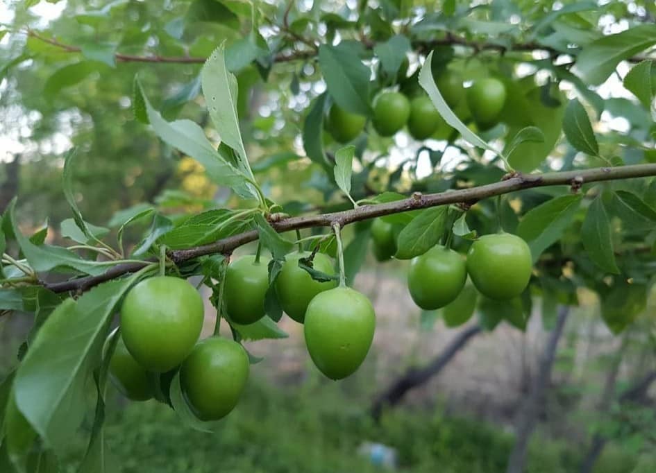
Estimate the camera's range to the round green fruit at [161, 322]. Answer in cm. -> It's 29.1 cm away.
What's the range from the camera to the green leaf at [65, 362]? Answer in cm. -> The green leaf at [65, 362] sits about 27.8 cm away.
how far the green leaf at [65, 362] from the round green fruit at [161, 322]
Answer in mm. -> I'd say 33 mm.
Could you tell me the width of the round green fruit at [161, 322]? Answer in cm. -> About 2.8 cm, judging by the image.
